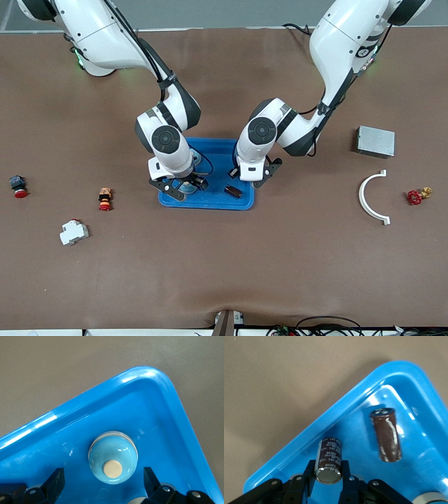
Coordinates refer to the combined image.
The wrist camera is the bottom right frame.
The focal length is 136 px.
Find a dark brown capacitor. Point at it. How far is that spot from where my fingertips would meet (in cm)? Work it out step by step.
Where the fingertips would meet: at (328, 472), depth ≈ 16.4 cm
Dark brown capacitor: at (329, 460), depth ≈ 13.8 cm
Forward = object depth - fingertip depth = 13.8 - 16.4 = -2.6 cm
Right of the fingertips ≈ 0.2 cm
Down from the fingertips ≈ -2.2 cm
Straight-line distance = sqrt(forward^2 + right^2 + down^2) = sqrt((-2.6)^2 + 0.2^2 + (-2.2)^2) = 3.4 cm
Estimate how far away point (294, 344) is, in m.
0.152
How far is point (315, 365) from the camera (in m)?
0.159
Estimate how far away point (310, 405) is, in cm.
17.3
